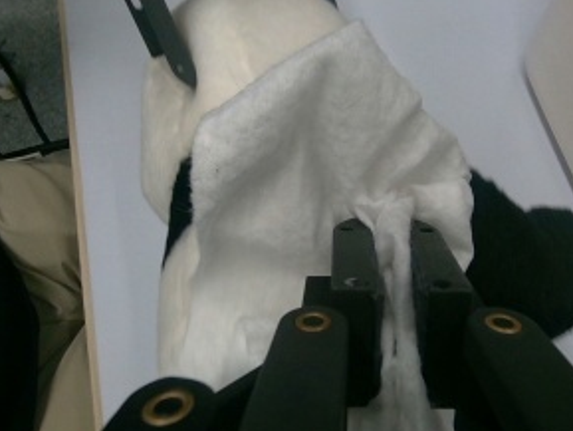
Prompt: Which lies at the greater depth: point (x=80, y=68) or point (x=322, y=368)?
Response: Point (x=80, y=68) is farther.

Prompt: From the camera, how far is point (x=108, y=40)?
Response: The depth is 34.6 centimeters.

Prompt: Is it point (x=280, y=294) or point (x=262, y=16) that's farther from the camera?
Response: Point (x=262, y=16), I'd say.

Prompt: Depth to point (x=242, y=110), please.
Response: Point (x=242, y=110) sits about 10.0 centimeters away.

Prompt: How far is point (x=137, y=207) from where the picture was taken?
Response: Roughly 28.4 centimeters.

